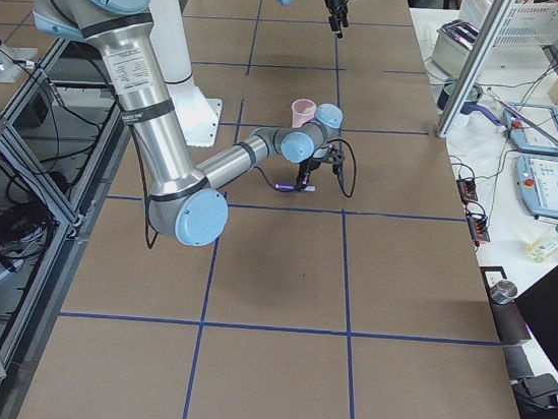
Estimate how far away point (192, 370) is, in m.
0.955
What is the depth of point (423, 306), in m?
1.054
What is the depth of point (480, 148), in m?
1.556
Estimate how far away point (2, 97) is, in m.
1.624
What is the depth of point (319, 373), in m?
0.949
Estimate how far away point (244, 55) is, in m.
1.767
